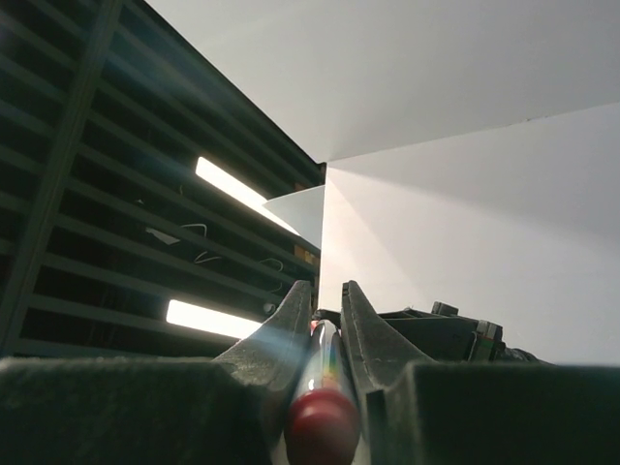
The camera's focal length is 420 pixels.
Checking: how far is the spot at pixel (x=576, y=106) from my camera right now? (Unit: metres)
0.692 metres.

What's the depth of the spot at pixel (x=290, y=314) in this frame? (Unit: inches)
4.3 inches.

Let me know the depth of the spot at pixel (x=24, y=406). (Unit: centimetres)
3.3 centimetres.

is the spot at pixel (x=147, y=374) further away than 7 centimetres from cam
No.

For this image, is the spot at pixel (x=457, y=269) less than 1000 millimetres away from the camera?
Yes.

